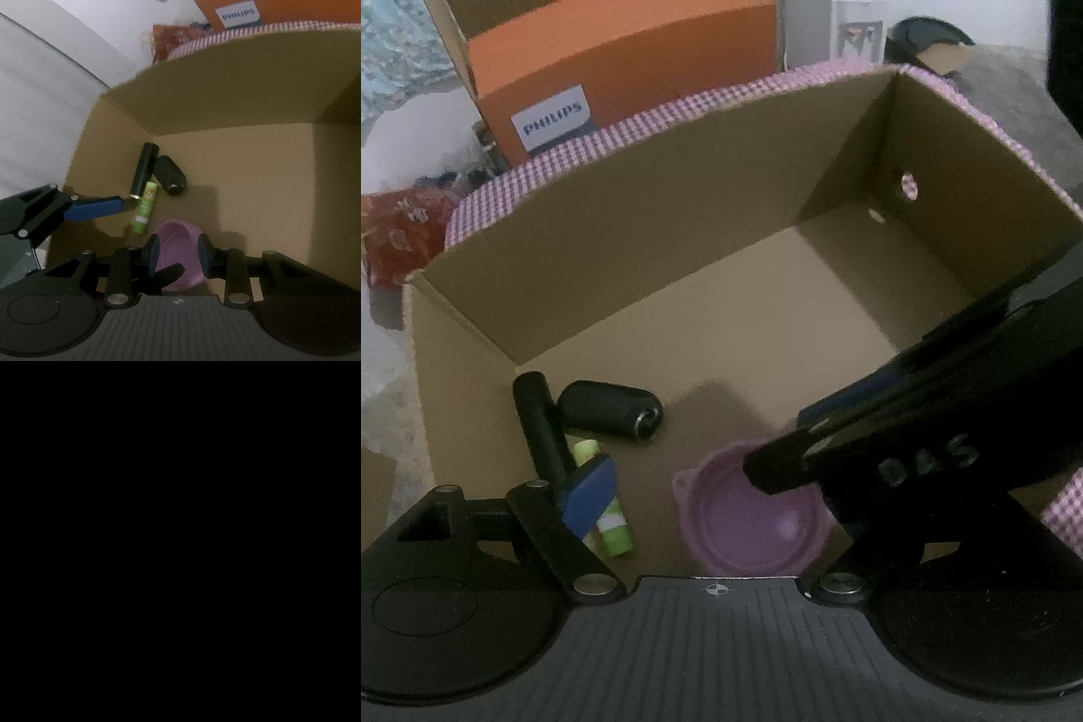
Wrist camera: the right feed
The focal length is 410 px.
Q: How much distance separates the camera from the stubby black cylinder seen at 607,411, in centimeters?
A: Approx. 22 centimeters.
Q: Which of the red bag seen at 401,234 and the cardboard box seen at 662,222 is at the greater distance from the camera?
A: The red bag.
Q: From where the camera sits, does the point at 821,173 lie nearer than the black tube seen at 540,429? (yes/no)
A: No.
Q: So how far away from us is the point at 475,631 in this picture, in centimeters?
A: Approx. 4 centimeters.
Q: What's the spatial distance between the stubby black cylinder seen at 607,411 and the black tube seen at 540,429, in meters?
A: Approx. 0.04 meters.
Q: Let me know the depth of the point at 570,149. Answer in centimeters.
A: Approx. 35 centimeters.
